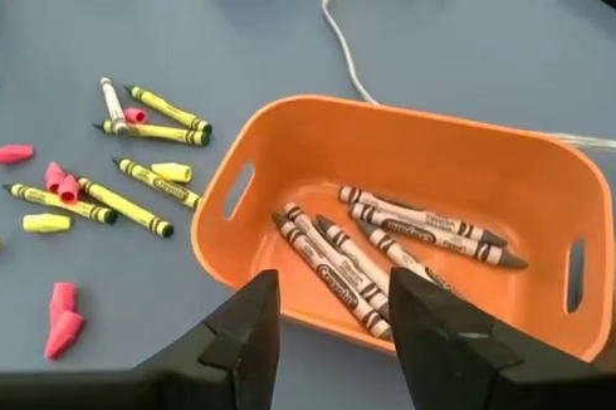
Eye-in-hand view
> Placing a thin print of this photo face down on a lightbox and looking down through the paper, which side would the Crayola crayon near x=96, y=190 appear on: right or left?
right
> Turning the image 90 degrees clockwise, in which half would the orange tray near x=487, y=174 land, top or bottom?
bottom
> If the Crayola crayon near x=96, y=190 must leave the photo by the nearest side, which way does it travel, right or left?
left
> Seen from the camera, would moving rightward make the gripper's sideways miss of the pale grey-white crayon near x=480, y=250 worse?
no
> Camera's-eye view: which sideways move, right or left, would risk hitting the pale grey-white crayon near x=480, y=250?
right
